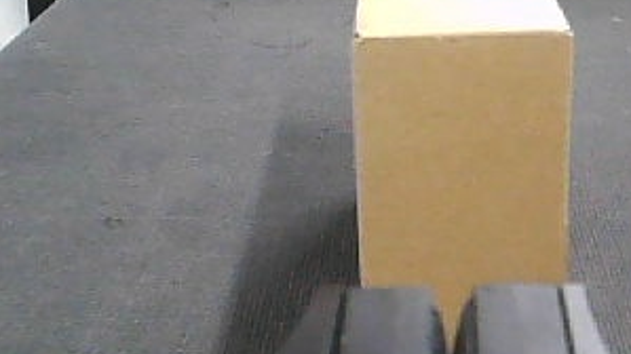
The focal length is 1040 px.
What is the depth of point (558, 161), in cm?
25.9
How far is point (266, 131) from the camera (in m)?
0.56
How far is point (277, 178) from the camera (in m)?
0.51
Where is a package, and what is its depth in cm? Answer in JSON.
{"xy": [461, 104], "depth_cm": 25.2}
